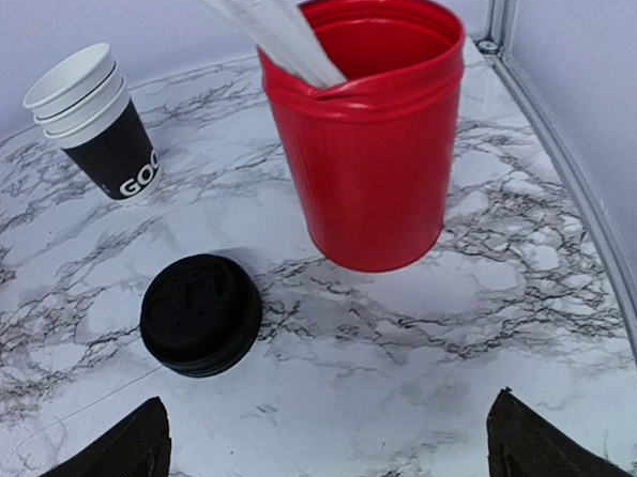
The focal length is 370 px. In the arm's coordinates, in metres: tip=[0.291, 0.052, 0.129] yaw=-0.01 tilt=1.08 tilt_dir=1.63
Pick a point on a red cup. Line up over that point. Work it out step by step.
Red cup: pixel (368, 141)
Spot straight below the gripper: (356, 447)
Gap right in the image ≈ 0.020 m
Gap up in the image ≈ 0.111 m
Image right, in the arm's axes = (cos(yaw), sin(yaw)) = (cos(-0.01), sin(-0.01)) = (1.000, -0.010)
Image up, in the arm's axes = (-sin(yaw), cos(yaw)) = (0.010, 1.000)
Move = gap right × image right + gap up × image up = 0.020 × (1.000, -0.010) + 0.111 × (0.010, 1.000) = (0.021, 0.111) m
New position = tip + move = (0.291, 0.052) + (0.021, 0.111) = (0.312, 0.163) m
Distance to move = √(0.021² + 0.111²) = 0.113 m
Already lined up (within 0.02 m)? 0.113 ≥ 0.02, so no
